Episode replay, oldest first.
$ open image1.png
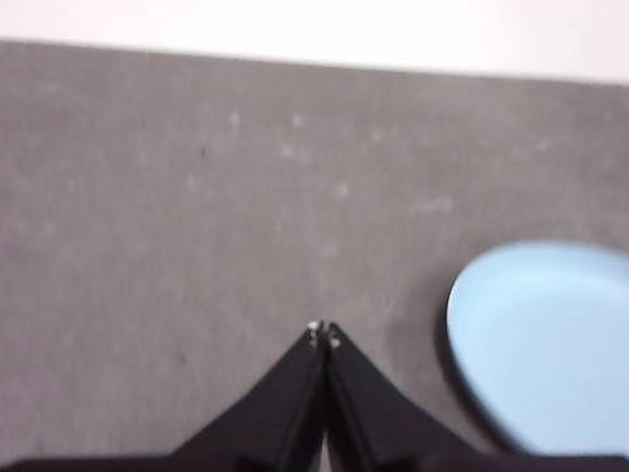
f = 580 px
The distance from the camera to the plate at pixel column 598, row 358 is 34 cm.
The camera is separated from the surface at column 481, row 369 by 33 cm.
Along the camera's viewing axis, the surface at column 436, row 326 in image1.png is 36 cm out.
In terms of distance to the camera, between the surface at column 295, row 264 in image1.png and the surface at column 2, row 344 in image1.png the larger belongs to the surface at column 295, row 264 in image1.png.
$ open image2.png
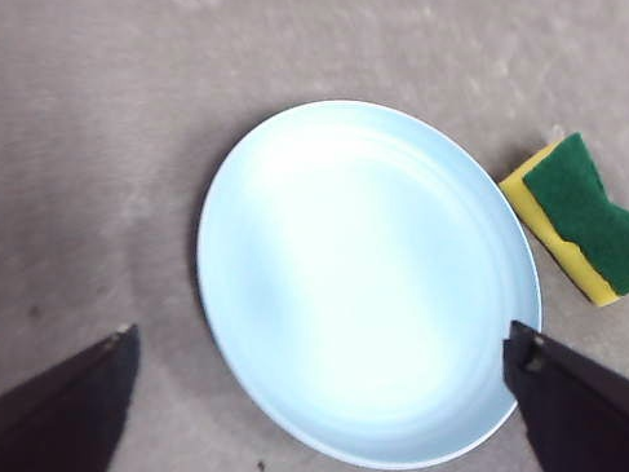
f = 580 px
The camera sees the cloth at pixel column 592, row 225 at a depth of 38 cm.
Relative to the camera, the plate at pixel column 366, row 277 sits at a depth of 33 cm.
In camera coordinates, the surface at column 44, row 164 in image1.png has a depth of 47 cm.
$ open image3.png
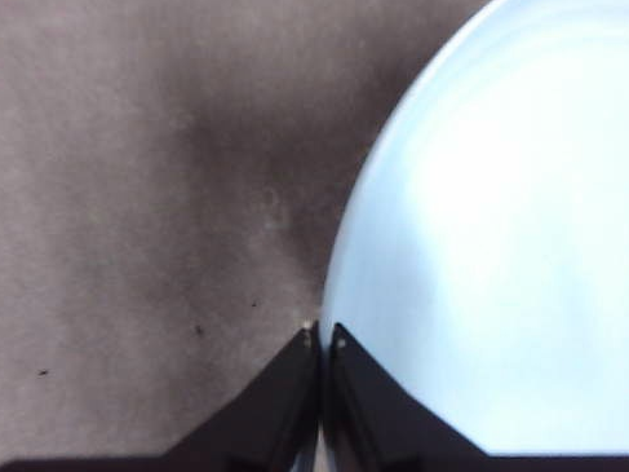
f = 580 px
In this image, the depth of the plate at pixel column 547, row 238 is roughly 17 cm.
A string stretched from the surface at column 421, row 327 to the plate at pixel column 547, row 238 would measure 5 cm.
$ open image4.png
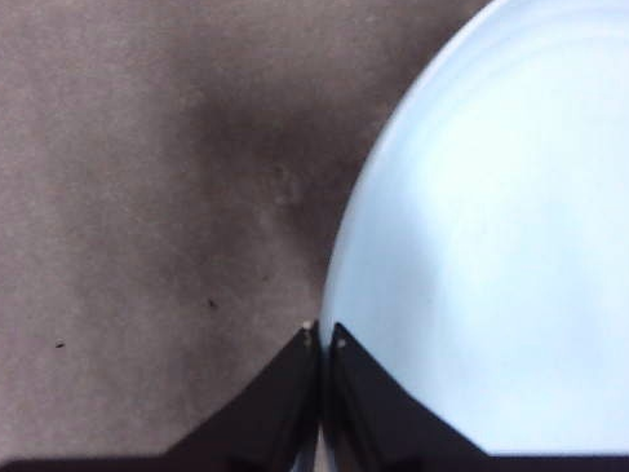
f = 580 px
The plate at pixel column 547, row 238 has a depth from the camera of 17 cm.
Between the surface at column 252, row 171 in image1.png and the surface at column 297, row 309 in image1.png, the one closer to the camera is the surface at column 297, row 309 in image1.png.
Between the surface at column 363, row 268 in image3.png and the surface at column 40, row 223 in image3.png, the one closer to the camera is the surface at column 363, row 268 in image3.png.
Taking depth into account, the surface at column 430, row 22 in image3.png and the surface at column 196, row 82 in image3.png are 13 cm apart.
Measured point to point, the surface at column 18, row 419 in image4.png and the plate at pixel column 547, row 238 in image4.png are 25 cm apart.
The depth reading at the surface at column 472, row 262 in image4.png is 17 cm.
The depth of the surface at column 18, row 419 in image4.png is 28 cm.
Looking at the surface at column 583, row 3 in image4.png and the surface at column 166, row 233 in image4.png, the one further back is the surface at column 166, row 233 in image4.png.
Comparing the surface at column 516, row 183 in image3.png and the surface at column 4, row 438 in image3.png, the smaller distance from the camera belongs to the surface at column 516, row 183 in image3.png.
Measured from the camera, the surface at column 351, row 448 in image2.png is 28 cm away.
